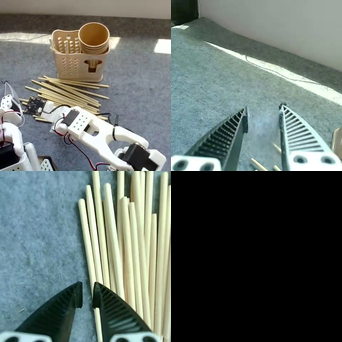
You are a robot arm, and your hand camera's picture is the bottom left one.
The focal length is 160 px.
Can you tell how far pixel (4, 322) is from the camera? That's 14.0 centimeters.
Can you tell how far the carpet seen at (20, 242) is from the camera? That's 13.6 centimeters.
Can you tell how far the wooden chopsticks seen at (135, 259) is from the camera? That's 13.7 centimeters.
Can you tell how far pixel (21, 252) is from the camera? That's 13.6 centimeters.
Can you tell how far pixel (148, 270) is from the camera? That's 14.2 centimeters.
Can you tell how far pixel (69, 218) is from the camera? That's 13.6 centimeters.
